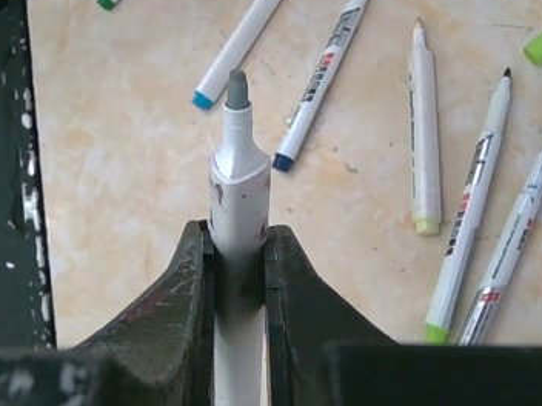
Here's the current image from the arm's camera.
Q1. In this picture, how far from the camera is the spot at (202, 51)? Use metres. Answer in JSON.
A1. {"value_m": 0.357}

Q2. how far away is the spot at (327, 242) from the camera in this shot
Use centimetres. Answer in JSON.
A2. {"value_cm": 30.2}

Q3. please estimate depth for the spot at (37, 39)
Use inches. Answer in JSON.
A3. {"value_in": 16.1}

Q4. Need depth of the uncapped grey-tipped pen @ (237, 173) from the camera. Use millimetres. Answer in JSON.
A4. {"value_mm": 114}

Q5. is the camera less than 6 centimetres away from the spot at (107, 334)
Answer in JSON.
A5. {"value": false}

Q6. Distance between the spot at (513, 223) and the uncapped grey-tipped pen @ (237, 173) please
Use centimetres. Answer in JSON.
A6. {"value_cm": 18.9}

